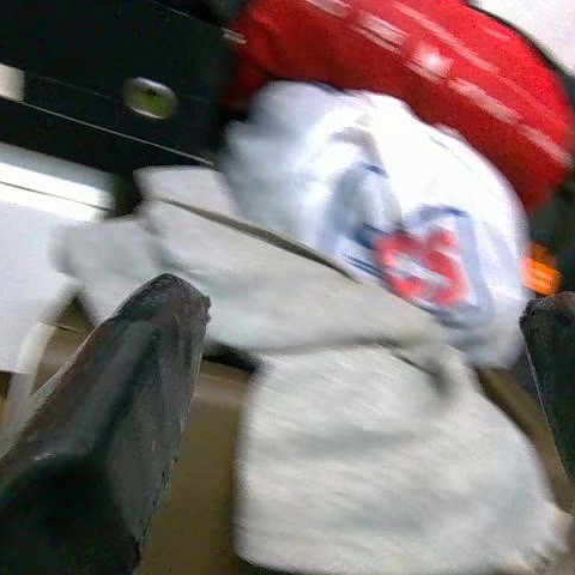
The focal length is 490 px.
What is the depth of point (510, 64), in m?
0.519
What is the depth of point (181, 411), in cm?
9.1
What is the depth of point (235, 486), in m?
0.310
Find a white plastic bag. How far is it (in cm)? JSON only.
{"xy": [337, 170], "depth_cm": 42.8}
